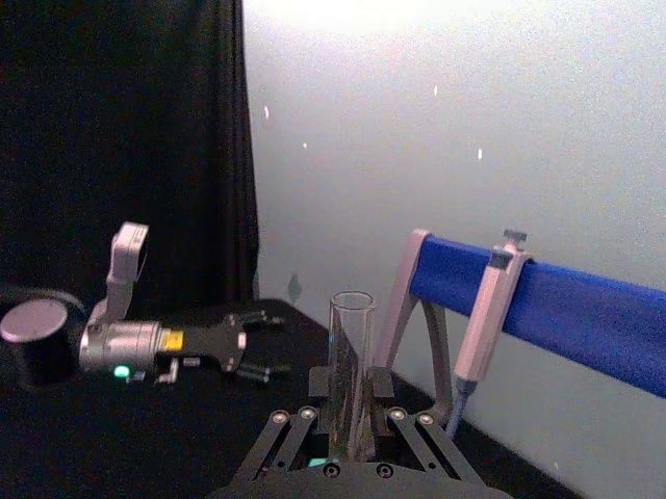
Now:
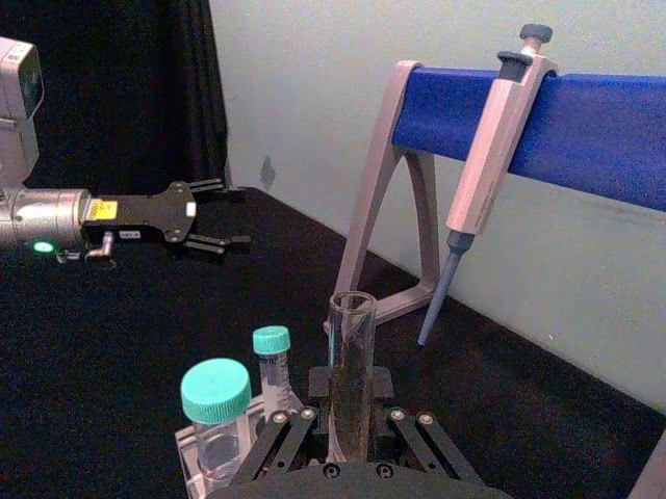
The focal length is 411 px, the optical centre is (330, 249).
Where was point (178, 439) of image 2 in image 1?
out of view
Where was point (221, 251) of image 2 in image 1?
[266, 379]
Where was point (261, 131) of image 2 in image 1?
[290, 253]
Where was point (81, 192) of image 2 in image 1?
[157, 326]
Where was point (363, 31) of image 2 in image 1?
[383, 188]
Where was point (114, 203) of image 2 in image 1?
[181, 334]
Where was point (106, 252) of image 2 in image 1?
[173, 378]
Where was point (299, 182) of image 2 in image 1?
[323, 301]
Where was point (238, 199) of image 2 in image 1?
[279, 329]
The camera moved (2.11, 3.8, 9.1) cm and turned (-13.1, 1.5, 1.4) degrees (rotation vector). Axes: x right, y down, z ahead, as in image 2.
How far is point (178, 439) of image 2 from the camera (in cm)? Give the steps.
Match in image 1: out of view, so can't triangulate
Depth ≈ 23.5 cm
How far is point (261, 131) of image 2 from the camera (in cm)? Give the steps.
Match in image 1: (290, 253)
Lens distortion: small
Without the rotation = (290, 253) rotated by (13.1, -1.5, -1.4) degrees = (277, 159)
Shift in y = 159 − 131 = 28 px
Pixels from centre = 159 − 249 = -90 px
Depth = (focal length × move down − pixels from centre × move ahead) / shift = (411 × 3.8 − (-90) × 9.1) / 28 = (1561.8 − (-819)) / 28 = 2380.8 / 28 = 85.0 cm
